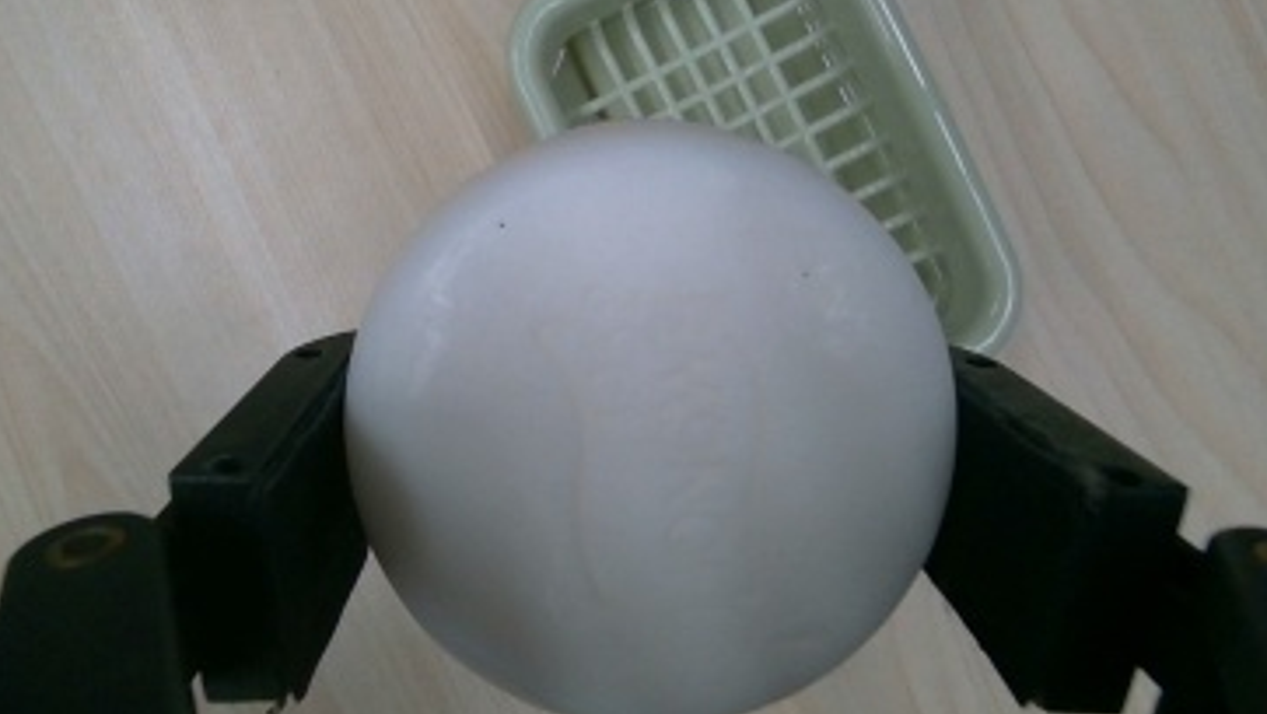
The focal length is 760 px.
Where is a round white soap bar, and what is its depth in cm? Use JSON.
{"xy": [652, 400], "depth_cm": 7.0}
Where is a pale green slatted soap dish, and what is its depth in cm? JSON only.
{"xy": [722, 26], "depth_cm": 18.5}
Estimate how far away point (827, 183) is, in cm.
7.8
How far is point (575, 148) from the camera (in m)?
0.076
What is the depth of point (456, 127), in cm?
20.5
